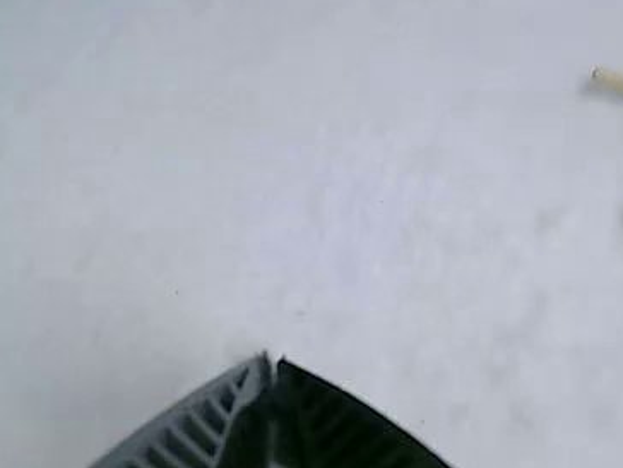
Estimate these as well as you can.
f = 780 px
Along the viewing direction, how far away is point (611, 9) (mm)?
~239 millimetres

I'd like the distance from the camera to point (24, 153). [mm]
~251 millimetres

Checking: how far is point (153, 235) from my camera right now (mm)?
~228 millimetres

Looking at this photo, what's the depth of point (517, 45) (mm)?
~239 millimetres

